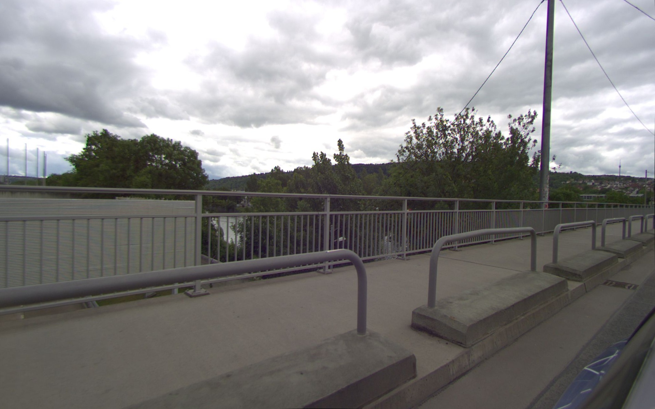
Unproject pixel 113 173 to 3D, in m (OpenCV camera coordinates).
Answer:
(-24.68, -3.10, 39.75)

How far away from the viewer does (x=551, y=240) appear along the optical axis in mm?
11117

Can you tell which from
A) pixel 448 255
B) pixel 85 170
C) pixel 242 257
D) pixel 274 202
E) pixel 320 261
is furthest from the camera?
pixel 85 170

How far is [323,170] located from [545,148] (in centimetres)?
1224

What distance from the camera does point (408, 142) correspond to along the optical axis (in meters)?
15.6

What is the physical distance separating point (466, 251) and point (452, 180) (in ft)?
21.1

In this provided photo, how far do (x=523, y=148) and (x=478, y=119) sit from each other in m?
2.38

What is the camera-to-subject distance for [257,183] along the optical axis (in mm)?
38629

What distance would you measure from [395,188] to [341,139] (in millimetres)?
8051

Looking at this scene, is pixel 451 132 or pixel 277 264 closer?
pixel 451 132

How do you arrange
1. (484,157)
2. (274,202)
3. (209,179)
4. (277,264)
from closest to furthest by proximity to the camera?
(484,157) < (277,264) < (274,202) < (209,179)

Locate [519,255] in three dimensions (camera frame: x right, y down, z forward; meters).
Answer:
(4.63, 1.24, 7.98)

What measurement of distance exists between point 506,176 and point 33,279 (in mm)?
21132

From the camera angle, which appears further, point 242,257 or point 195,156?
point 195,156

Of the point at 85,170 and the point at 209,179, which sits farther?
the point at 85,170

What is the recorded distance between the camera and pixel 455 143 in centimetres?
1860

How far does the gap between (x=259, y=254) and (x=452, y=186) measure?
2350 cm

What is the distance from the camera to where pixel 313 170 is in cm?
2759

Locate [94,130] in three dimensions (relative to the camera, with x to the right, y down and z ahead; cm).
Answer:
(-3996, -1178, 5913)

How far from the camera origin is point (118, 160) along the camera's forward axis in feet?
137

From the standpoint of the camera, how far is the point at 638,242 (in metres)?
9.87

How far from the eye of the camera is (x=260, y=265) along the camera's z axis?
32241 mm

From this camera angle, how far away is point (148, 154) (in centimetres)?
4097
